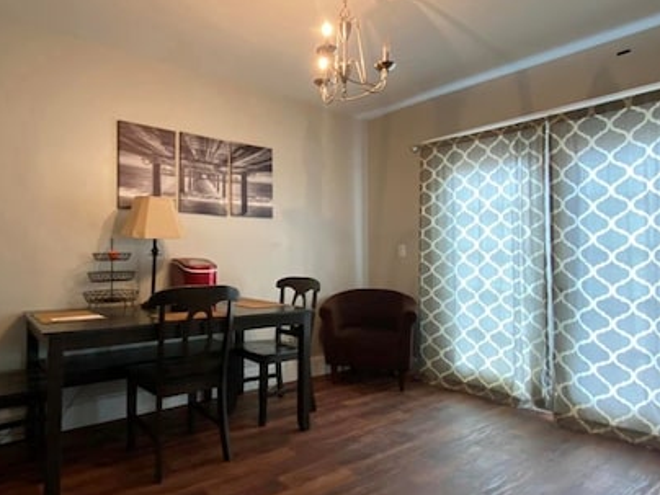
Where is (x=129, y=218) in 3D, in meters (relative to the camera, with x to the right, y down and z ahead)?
(-1.31, -0.19, 2.60)

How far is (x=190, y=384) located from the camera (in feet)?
6.84

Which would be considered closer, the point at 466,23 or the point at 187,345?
the point at 187,345

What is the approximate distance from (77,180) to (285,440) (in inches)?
81.7

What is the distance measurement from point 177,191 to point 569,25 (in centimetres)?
275

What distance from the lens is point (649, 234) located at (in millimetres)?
2704

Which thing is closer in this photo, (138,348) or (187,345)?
(187,345)

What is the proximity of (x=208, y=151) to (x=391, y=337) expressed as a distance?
2081 millimetres

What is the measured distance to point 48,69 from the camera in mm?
2457

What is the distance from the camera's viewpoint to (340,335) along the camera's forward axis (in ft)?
11.8

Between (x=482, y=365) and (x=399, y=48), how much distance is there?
2437mm

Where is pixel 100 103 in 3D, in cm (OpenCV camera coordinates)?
(-154, -96, 266)

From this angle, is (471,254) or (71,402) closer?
(71,402)

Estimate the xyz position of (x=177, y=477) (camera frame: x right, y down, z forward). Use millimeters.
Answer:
(-753, 1123, 1963)

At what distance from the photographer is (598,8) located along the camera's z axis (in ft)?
8.58

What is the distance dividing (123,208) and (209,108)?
1.06m

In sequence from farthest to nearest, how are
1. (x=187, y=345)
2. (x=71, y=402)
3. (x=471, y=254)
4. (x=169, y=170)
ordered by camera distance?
(x=471, y=254) → (x=169, y=170) → (x=71, y=402) → (x=187, y=345)

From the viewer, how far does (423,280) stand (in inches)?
150

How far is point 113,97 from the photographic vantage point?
2.72 meters

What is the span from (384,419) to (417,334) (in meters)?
1.15

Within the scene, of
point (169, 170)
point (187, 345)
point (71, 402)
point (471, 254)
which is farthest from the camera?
point (471, 254)

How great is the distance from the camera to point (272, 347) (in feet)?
9.64

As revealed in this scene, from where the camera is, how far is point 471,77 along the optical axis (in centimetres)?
351
